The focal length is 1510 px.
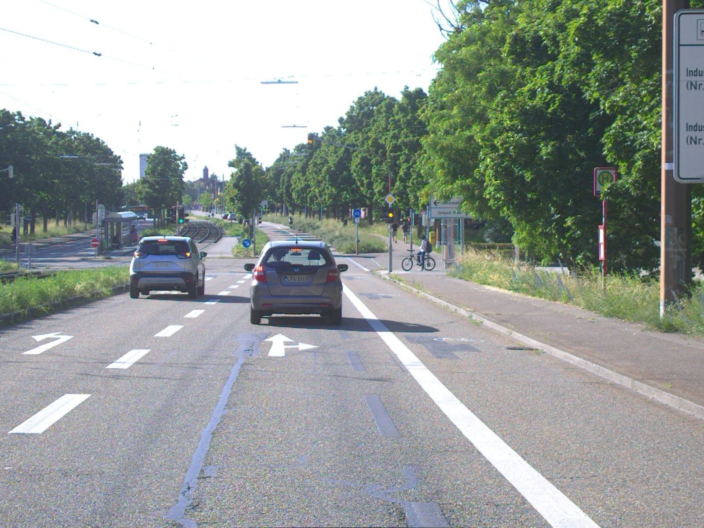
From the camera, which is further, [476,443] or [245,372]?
[245,372]

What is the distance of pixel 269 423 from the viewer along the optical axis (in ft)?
40.3

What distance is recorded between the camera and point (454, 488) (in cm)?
915

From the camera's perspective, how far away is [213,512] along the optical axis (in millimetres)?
8167

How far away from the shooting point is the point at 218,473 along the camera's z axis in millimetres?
9669

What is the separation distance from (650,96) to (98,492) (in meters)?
22.7

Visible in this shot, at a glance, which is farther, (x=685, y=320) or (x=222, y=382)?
(x=685, y=320)

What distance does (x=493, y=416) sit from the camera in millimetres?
12979

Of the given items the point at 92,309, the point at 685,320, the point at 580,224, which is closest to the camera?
the point at 685,320

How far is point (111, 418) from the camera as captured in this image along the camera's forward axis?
1254 cm

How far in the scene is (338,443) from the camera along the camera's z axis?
1109cm

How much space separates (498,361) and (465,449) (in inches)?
315

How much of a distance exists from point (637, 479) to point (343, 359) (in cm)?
954

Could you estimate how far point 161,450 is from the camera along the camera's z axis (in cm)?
1058

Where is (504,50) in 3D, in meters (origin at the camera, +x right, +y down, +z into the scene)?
(4.47, -6.24, 44.34)

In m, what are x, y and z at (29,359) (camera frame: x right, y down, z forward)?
(-3.92, 1.15, 18.29)

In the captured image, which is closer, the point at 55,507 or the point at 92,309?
the point at 55,507

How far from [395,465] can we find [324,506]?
5.41 ft

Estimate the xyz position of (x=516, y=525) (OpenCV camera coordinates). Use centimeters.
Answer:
(88, 139, 806)

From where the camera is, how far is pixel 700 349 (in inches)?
802

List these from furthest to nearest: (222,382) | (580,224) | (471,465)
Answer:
(580,224) > (222,382) > (471,465)

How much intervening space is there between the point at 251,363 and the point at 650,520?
10308 millimetres

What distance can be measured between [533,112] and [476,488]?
98.0 ft
